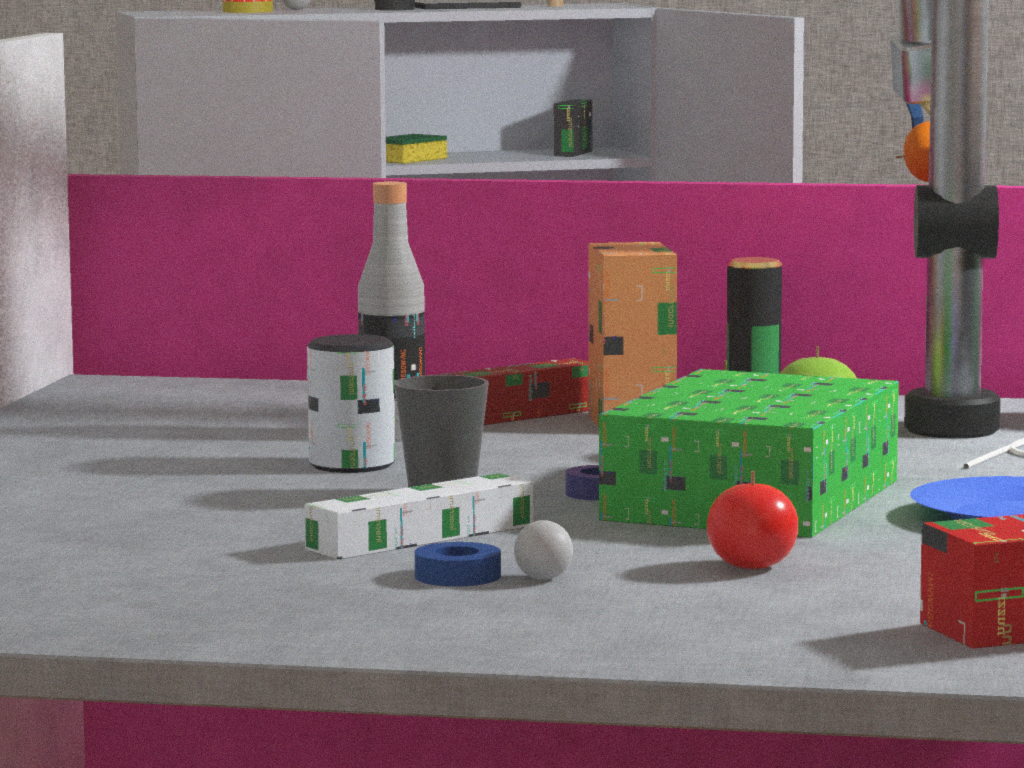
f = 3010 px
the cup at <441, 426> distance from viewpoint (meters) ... 2.43
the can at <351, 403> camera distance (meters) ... 2.56
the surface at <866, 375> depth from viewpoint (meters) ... 3.00
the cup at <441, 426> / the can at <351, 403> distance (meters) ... 0.15
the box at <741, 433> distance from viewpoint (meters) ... 2.32
